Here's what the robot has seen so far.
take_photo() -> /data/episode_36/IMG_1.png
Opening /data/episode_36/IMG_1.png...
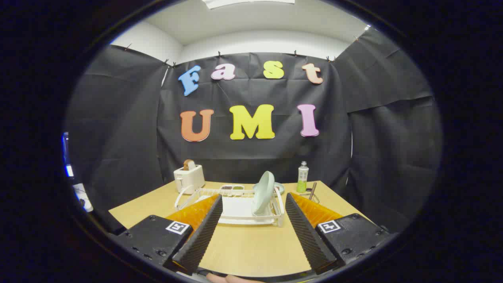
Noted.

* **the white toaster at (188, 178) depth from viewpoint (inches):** 25
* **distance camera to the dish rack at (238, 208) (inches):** 20
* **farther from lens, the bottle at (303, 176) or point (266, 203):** bottle at (303, 176)
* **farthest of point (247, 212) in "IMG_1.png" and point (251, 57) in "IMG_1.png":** point (251, 57) in "IMG_1.png"
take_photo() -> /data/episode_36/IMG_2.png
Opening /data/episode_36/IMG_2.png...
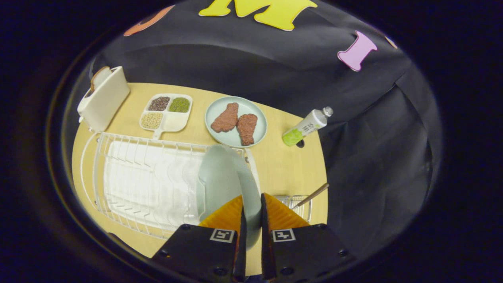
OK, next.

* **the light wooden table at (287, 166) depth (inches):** 17
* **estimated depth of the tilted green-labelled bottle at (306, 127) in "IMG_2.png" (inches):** 14
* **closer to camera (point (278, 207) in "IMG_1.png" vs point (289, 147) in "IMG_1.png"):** point (278, 207) in "IMG_1.png"
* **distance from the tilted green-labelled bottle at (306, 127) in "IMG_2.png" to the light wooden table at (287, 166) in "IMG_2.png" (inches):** 7
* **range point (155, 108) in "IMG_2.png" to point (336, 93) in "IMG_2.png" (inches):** 32
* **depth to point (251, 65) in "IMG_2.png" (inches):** 16
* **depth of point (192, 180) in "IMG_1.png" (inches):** 25
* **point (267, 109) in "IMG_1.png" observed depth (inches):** 38
